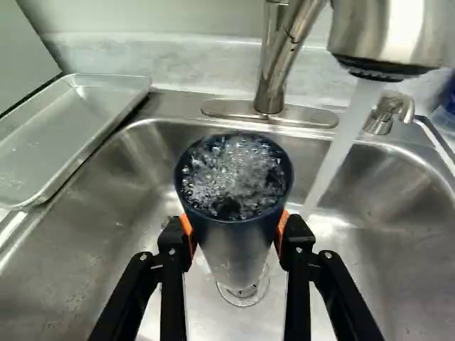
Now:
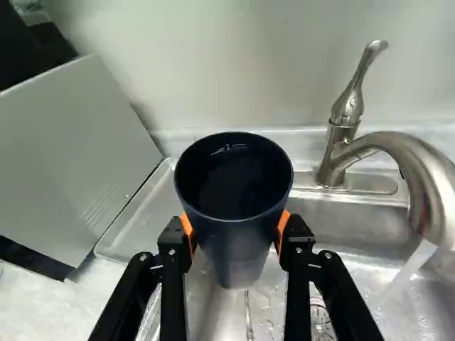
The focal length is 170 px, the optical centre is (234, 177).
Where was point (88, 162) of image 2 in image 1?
out of view
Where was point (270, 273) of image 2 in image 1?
hidden
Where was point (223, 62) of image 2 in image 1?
out of view
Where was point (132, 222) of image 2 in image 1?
[0, 149]
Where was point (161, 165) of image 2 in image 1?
[57, 82]
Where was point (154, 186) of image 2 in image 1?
[44, 108]
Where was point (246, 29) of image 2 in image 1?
out of view
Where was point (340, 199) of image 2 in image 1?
[276, 130]
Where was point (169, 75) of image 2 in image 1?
out of view
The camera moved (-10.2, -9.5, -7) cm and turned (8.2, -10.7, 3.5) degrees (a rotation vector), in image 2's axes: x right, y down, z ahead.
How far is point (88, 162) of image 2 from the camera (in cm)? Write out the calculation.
Match in image 1: out of view, so can't triangulate
Depth by eye ≈ 34.2 cm
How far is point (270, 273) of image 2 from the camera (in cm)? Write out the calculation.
Match in image 1: hidden, so can't triangulate
Depth by eye ≈ 47.3 cm
